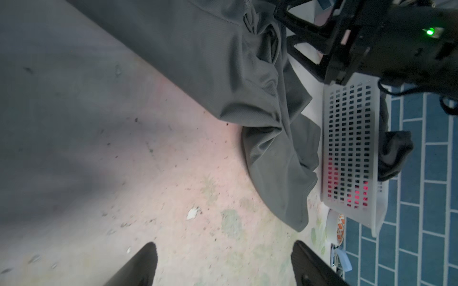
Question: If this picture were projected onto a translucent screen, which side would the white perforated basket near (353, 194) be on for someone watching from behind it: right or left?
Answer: left

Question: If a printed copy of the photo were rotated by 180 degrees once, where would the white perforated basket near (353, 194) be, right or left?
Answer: left

